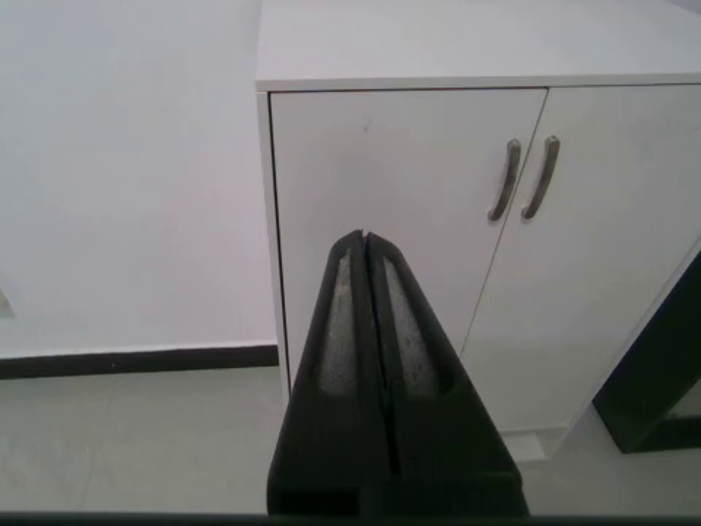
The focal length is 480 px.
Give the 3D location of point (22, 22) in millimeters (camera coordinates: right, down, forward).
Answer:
(-464, -340, 650)

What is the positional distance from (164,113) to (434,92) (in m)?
0.488

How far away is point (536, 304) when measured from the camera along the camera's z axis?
703 mm

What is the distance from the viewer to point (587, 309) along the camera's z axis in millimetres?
724

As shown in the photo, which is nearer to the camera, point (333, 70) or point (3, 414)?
point (333, 70)

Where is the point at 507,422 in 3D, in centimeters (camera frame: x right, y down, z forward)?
(30.3, 31.1, 93.9)

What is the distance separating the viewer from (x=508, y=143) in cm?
51.4

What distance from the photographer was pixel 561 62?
0.496m

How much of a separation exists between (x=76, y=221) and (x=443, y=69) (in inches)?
28.86

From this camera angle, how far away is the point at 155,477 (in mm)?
996

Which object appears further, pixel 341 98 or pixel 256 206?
pixel 256 206

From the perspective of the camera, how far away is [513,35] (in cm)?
54.8

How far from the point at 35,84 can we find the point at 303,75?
0.523m

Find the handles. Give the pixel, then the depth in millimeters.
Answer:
[544, 178], 542 millimeters

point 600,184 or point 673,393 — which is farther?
point 673,393

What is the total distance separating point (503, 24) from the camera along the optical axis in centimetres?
57.9

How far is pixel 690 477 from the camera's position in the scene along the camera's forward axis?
108.9 cm

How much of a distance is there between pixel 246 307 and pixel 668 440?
1.005 m
